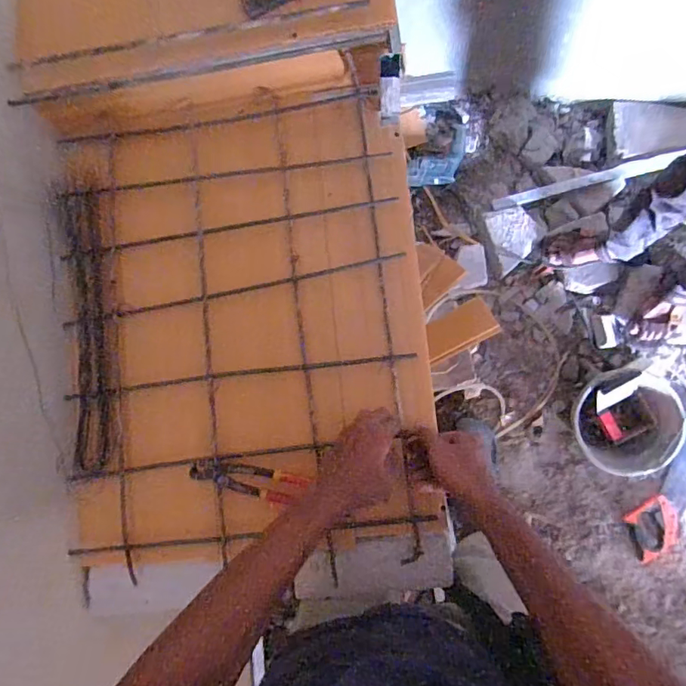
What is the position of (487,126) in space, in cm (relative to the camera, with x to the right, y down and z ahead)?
(45.3, -67.8, 154.9)

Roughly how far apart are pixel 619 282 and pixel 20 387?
1.404 m

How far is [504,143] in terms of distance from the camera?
5.040ft

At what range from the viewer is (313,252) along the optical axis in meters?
0.723

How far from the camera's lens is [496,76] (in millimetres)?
1518

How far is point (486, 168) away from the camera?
1.534m

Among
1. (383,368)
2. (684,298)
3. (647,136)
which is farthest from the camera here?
(647,136)

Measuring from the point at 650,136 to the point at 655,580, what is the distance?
4.023ft

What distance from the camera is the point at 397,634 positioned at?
0.480 meters

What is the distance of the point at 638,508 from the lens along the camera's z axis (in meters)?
1.312

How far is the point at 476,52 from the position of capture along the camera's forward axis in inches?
58.83

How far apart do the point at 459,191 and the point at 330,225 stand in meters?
0.921

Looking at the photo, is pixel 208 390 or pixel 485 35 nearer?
pixel 208 390

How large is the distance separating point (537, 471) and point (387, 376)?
0.885 m

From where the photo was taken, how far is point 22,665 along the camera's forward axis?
0.624 m

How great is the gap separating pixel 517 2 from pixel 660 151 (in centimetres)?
58.1

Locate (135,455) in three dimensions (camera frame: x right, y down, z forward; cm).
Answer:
(-29.5, 16.1, 70.2)

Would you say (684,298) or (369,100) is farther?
(684,298)

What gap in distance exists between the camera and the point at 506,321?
1430 millimetres

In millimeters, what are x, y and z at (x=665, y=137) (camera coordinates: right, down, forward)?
(909, -577, 1390)

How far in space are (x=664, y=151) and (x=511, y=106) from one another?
1.488ft

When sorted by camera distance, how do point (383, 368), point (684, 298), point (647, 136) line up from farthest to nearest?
point (647, 136), point (684, 298), point (383, 368)

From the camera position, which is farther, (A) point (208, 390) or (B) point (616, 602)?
(B) point (616, 602)
